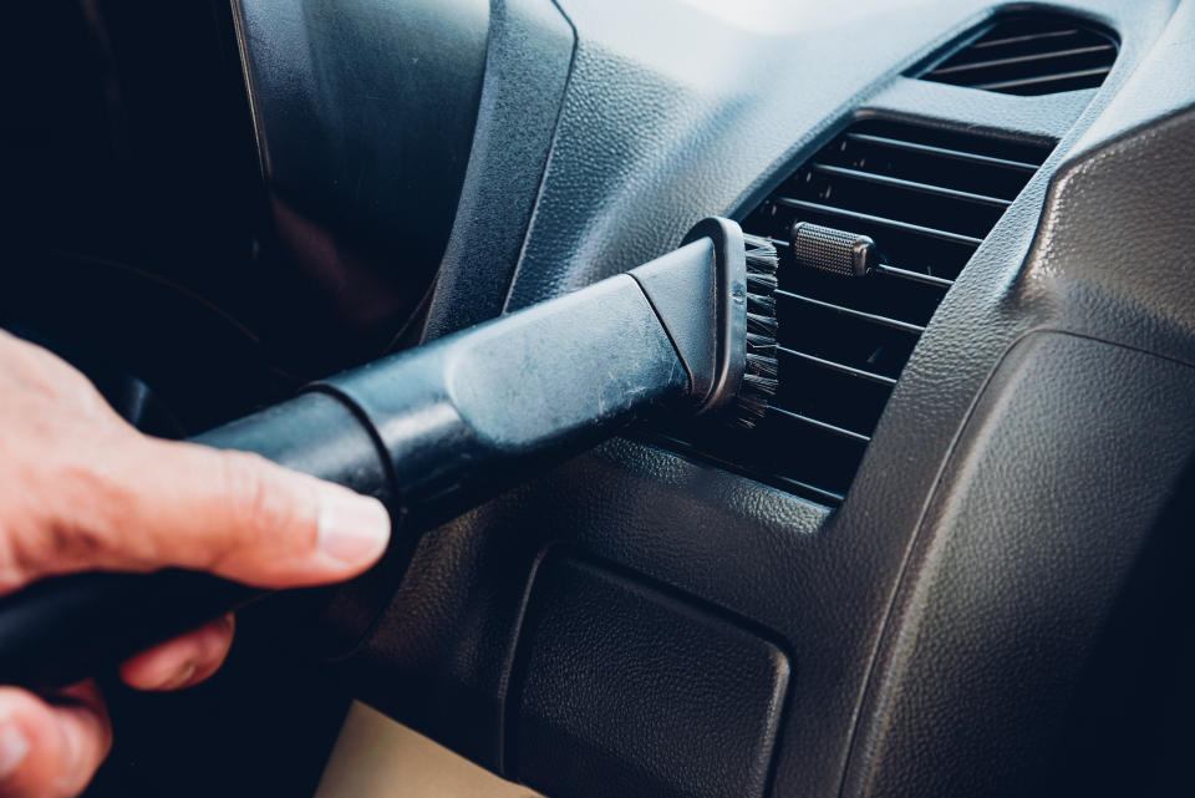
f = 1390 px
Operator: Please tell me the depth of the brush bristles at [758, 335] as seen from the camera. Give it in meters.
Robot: 0.366 m
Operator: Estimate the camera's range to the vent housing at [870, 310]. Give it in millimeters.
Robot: 382 mm
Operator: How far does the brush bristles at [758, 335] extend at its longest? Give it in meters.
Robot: 0.050 m
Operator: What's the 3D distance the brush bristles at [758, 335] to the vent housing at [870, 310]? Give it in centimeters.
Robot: 3.7 cm
